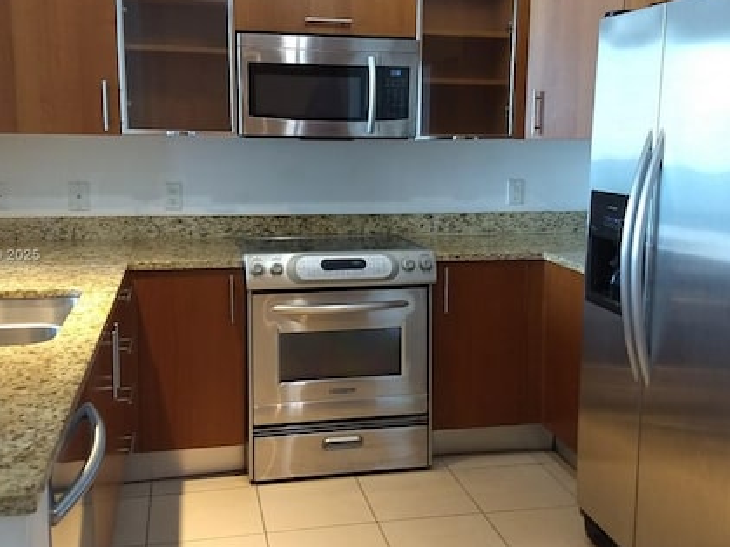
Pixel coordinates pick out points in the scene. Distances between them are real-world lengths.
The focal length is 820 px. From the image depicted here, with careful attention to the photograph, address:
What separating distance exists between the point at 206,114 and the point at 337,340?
1.03 metres

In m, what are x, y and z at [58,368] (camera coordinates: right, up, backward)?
(-0.59, -0.18, -1.60)

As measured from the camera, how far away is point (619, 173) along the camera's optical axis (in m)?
2.31

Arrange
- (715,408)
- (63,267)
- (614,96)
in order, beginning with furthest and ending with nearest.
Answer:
(63,267)
(614,96)
(715,408)

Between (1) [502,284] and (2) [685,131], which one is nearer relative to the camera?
(2) [685,131]

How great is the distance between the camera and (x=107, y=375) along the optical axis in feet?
7.19

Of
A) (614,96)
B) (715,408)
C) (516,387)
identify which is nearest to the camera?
(715,408)

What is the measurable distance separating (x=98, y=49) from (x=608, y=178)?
1.93 m

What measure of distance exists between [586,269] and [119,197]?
78.3 inches

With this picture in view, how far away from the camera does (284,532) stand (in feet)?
9.07

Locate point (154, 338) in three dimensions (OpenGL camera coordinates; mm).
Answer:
(-779, -241, -3050)

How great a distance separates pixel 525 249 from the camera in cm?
331

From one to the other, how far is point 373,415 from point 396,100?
49.0 inches

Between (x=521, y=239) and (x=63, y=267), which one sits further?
(x=521, y=239)

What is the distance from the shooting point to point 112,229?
346cm

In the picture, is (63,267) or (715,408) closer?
(715,408)

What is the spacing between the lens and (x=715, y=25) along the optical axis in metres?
1.88

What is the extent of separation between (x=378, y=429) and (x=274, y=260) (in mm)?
785

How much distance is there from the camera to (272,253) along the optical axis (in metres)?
3.07

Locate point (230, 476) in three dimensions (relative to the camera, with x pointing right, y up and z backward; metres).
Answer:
(-0.52, -0.79, -3.22)

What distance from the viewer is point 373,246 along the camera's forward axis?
10.8ft

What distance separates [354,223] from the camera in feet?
12.0

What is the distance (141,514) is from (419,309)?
1241mm
